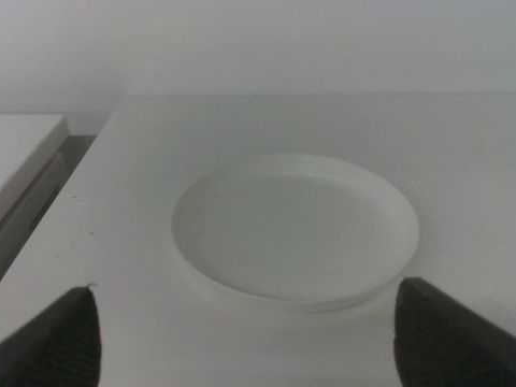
L/R of the white bowl @ (296, 232) w.r.t. gripper ... right
end effector to the white bowl @ (296, 232) axial ... 9.7in
